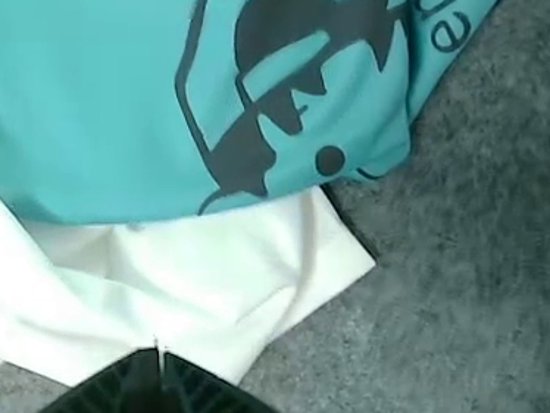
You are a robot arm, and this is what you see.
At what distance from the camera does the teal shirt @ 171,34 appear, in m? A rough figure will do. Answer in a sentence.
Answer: The estimated depth of the teal shirt @ 171,34 from the camera is 0.21 metres.
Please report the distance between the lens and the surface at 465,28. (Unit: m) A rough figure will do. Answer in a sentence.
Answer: From the lens, the surface at 465,28 is about 0.23 metres away.
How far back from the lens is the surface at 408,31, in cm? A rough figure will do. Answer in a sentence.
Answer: The camera sees the surface at 408,31 at a depth of 22 centimetres.
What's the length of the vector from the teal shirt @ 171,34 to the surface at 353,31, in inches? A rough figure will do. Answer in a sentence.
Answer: Between the teal shirt @ 171,34 and the surface at 353,31, the distance is 2 inches.
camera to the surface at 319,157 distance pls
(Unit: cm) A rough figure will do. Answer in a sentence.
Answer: In this image, the depth of the surface at 319,157 is roughly 21 centimetres.
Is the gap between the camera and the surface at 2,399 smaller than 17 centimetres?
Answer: No.
